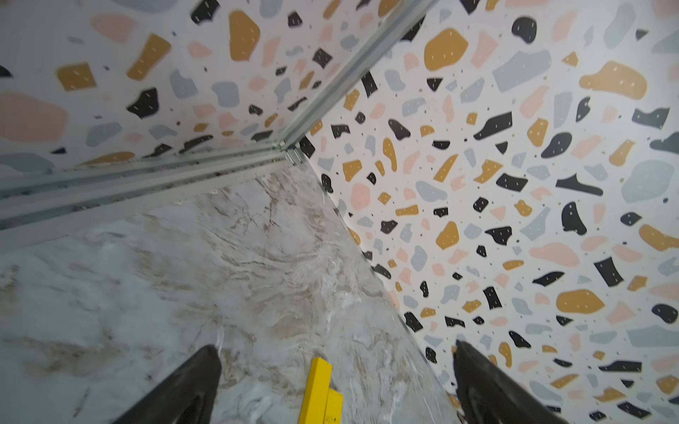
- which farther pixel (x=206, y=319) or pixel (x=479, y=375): Pixel (x=206, y=319)
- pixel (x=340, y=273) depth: 48.4 cm
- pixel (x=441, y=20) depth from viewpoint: 40.7 cm
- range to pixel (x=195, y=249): 29.7 cm
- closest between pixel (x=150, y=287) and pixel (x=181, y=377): Pixel (x=181, y=377)
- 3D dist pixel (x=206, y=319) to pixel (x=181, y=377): 22.7 cm
